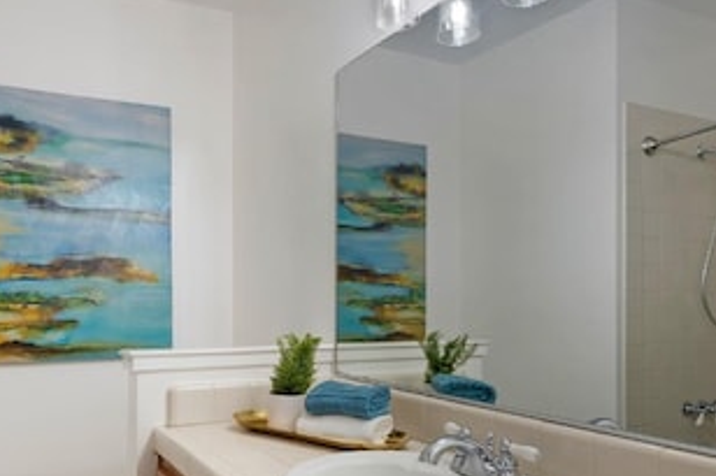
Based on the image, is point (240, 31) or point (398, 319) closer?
point (398, 319)

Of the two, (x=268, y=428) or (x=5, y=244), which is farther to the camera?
(x=5, y=244)

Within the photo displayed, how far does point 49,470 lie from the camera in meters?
2.06

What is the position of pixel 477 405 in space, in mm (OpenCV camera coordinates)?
(250, 371, 1328)

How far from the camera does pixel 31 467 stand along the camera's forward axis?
6.63 feet

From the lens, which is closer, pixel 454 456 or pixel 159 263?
pixel 454 456

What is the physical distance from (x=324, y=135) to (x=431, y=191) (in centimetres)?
54

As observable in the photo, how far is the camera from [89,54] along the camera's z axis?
2.35 meters

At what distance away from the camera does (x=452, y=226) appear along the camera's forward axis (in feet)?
5.00

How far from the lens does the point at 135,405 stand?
54.3 inches

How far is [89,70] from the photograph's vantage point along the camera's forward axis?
234 cm

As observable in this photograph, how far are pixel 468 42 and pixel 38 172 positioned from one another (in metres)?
1.58

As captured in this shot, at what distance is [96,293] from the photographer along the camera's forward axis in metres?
2.21

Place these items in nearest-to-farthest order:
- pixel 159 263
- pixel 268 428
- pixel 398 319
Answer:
pixel 268 428, pixel 398 319, pixel 159 263

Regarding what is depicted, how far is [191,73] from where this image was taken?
8.47ft

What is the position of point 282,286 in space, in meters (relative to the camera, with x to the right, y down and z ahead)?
(-0.29, 0.19, 2.16)

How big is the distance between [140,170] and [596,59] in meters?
1.72

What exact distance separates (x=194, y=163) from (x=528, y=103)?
1.56 m

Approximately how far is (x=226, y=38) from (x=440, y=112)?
4.80 feet

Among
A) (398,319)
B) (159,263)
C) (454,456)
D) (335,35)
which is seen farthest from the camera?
(159,263)

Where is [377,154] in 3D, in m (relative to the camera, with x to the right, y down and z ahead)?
(0.04, -0.22, 1.74)

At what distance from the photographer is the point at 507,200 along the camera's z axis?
1.40 metres

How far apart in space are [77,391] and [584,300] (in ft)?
5.99
